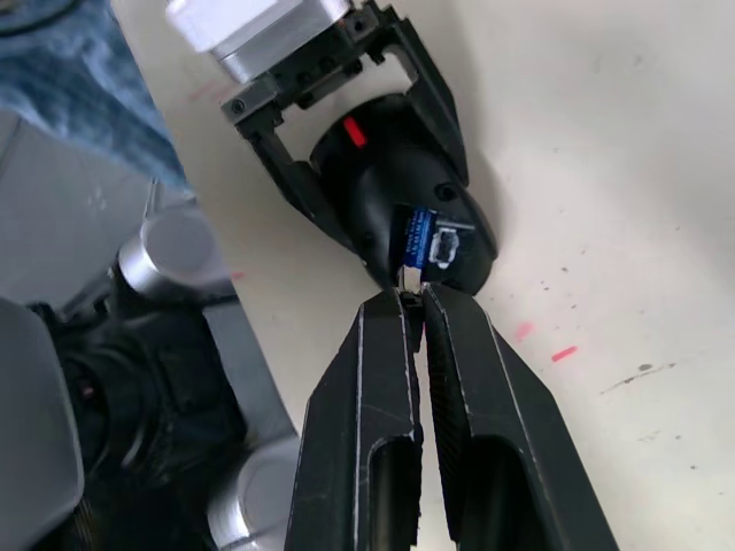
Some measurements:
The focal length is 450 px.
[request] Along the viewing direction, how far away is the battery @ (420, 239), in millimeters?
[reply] 205 mm
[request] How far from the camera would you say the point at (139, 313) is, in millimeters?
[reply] 434 mm
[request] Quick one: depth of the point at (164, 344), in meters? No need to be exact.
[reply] 0.41 m
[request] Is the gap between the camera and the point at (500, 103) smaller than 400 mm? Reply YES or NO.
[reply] YES
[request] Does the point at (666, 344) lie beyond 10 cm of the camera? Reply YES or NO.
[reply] YES
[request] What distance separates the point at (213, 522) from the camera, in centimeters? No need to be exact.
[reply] 39 cm
